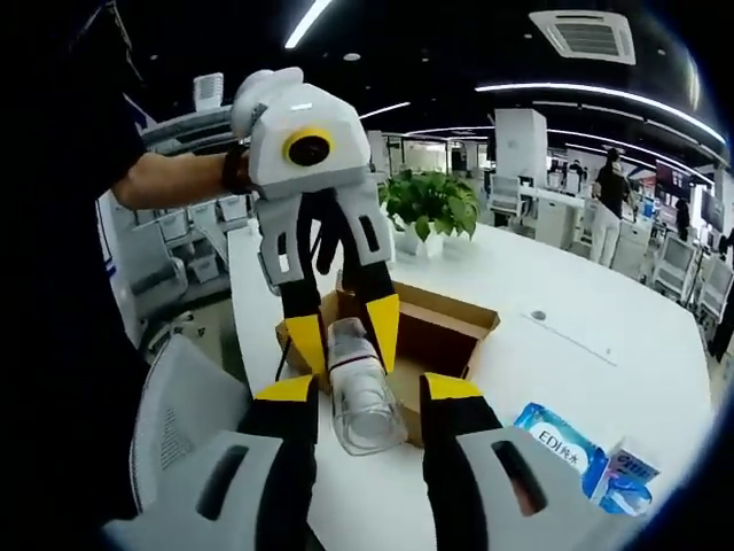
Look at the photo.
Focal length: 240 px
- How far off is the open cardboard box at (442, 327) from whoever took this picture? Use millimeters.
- 357 mm
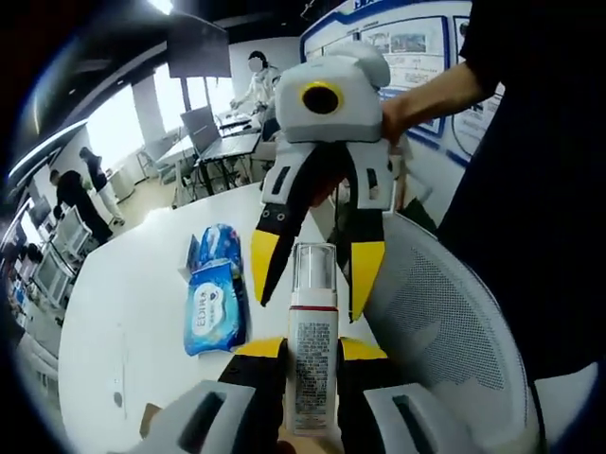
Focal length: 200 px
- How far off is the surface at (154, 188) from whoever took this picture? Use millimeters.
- 2606 mm
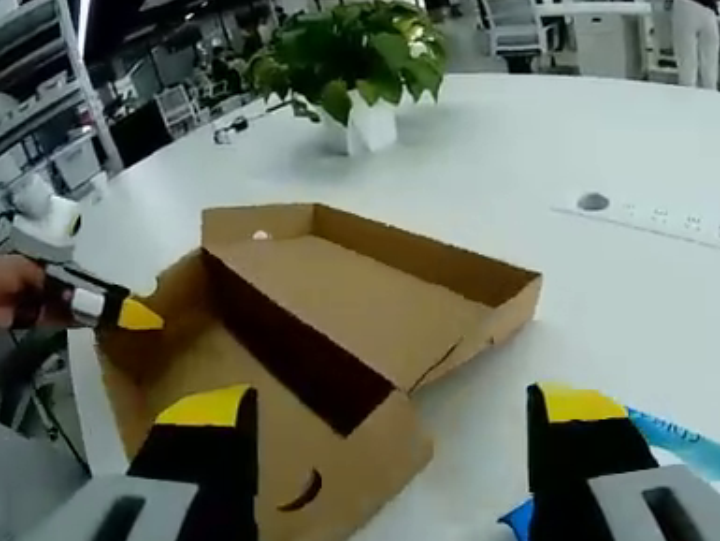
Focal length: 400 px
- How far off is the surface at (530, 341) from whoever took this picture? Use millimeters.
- 295 mm
